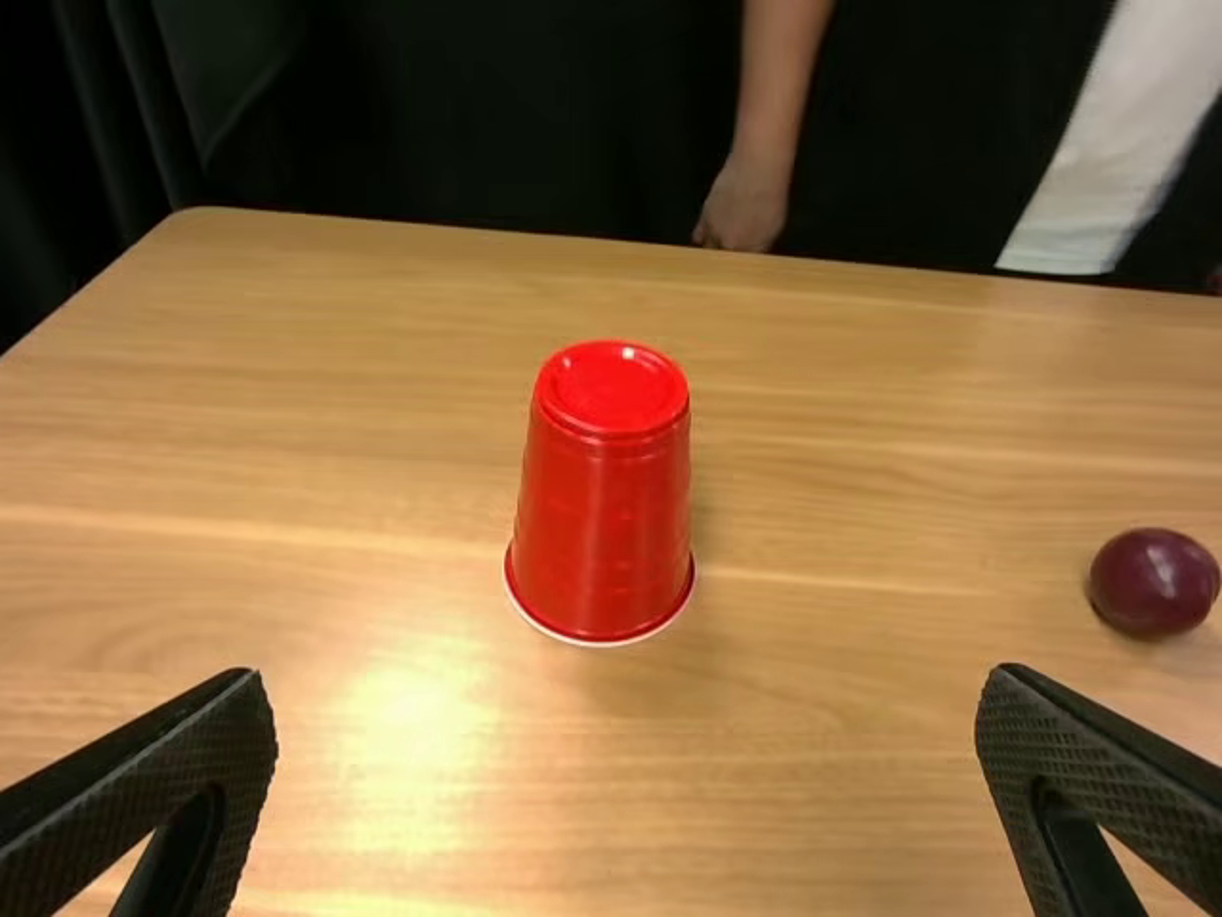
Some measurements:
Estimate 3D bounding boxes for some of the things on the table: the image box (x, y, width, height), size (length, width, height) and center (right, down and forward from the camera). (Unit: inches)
- red plastic cup: [504, 342, 191, 304]; [2.9, 2.9, 4.4]; [-0.2, 0.9, 12.8] in

